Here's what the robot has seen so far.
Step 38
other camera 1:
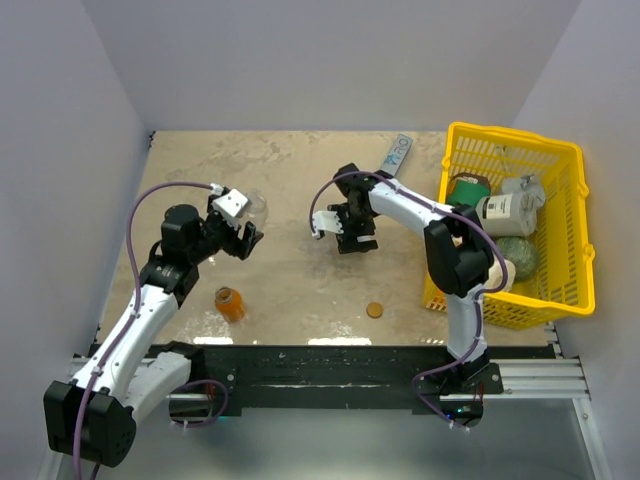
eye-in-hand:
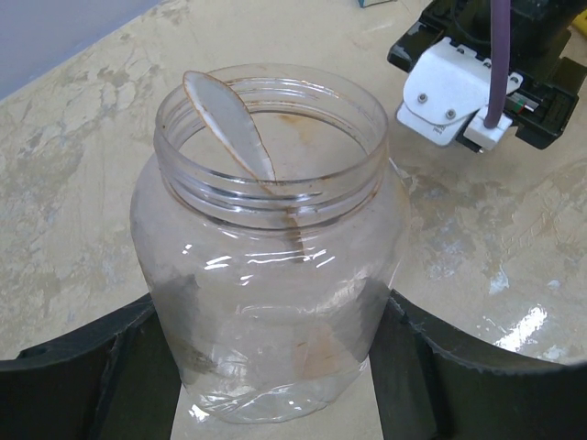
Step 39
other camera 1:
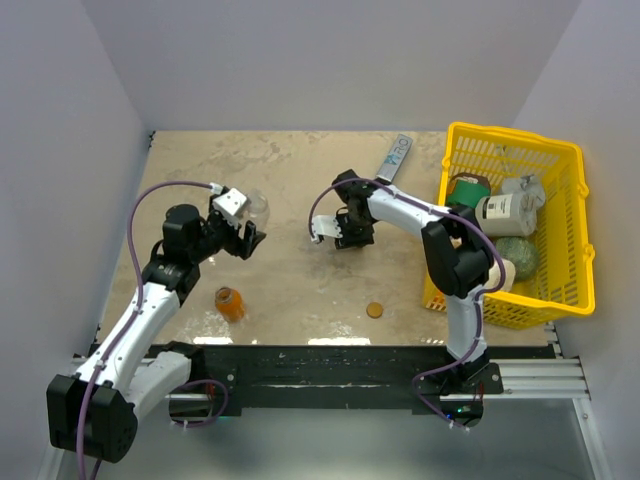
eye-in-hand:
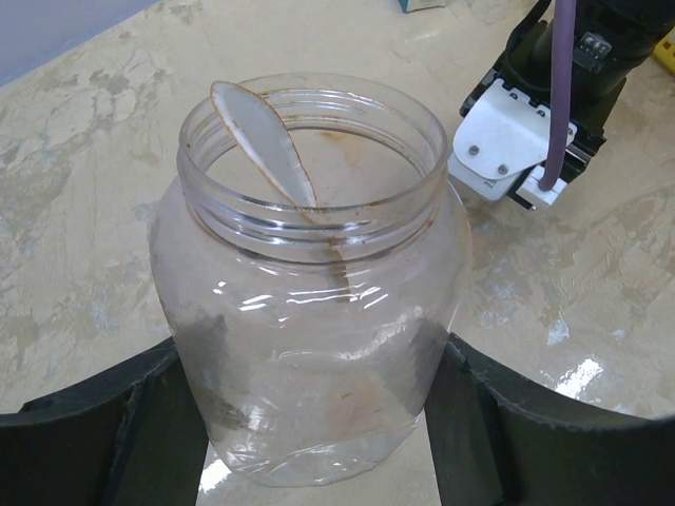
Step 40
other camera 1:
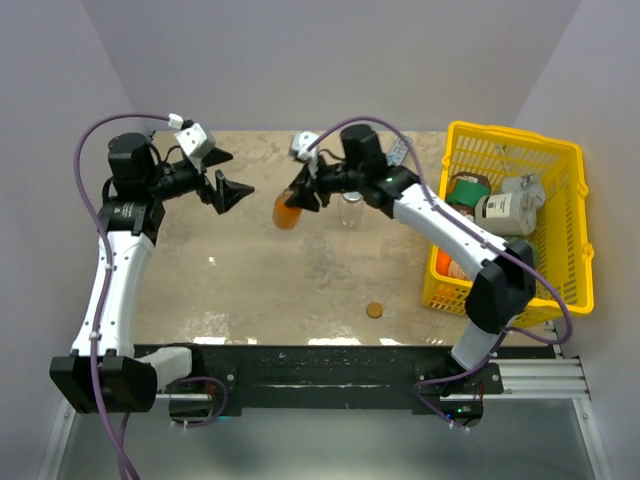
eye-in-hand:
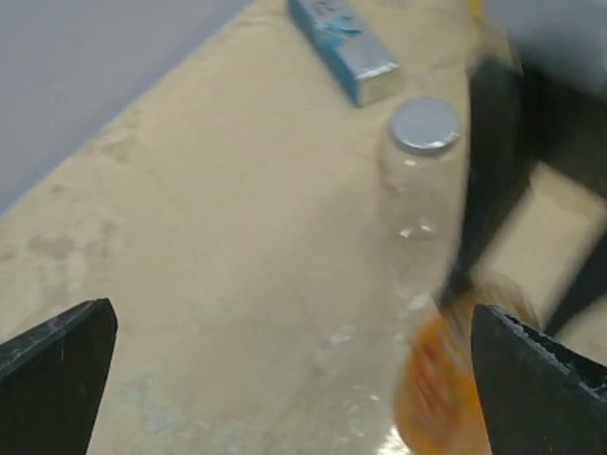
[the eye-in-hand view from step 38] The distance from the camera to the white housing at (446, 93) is 21.2 centimeters.
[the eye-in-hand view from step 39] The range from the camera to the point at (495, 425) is 7.3 centimeters.
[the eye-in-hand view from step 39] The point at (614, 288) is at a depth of 33.5 centimeters.
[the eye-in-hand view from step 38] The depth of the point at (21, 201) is 39.8 centimeters.
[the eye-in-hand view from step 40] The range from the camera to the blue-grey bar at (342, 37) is 65.6 centimeters.
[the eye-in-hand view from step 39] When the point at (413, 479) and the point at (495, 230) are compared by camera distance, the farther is the point at (495, 230).
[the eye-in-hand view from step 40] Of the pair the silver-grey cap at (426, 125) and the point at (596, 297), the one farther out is the silver-grey cap at (426, 125).
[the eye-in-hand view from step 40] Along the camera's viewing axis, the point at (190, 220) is 59.7 centimeters out.
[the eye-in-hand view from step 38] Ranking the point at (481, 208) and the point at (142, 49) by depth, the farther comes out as the point at (142, 49).
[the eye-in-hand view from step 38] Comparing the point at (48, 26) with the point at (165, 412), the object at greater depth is the point at (48, 26).
